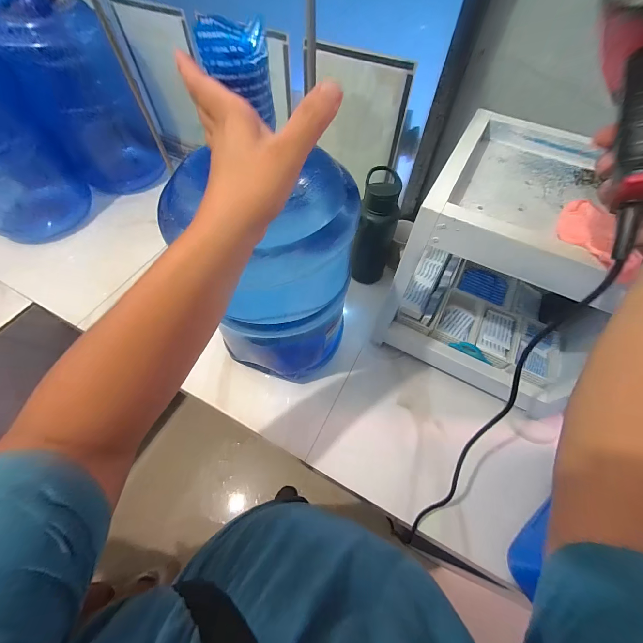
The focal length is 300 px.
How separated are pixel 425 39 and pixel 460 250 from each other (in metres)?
0.573

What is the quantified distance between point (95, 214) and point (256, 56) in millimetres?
915

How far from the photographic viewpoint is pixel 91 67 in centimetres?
71.7

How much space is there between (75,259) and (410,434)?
3.505ft

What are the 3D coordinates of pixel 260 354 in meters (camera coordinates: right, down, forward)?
(-0.110, 0.059, 0.536)

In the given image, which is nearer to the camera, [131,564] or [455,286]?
[455,286]

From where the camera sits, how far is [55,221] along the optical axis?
847 mm

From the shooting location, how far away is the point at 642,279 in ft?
0.791

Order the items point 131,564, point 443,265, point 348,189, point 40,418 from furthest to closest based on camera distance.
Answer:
point 131,564
point 443,265
point 348,189
point 40,418

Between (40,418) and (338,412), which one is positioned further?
(338,412)

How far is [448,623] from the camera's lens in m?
0.265

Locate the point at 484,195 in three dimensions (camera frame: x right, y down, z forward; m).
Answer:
(0.237, -0.183, 0.430)

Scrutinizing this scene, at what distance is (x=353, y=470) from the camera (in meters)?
0.547

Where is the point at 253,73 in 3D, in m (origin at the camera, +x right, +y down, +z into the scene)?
(-0.059, -0.216, 0.259)

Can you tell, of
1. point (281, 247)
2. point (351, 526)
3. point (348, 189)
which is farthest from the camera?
point (351, 526)

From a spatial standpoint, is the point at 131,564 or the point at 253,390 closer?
the point at 253,390

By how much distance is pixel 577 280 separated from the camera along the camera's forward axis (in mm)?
348

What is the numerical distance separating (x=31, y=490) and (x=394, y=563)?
384mm

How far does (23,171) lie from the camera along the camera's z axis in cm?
74.4

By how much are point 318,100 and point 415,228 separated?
226 millimetres

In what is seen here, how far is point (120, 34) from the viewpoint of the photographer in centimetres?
73.3

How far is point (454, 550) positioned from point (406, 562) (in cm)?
15.7

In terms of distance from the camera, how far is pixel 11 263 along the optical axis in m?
0.820
